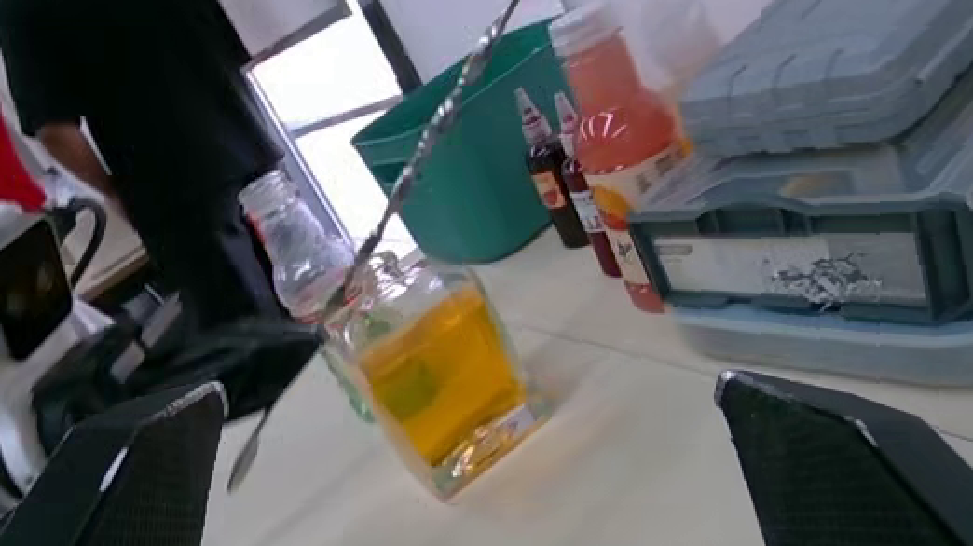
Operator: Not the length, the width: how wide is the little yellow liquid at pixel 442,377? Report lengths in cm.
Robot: 7.6
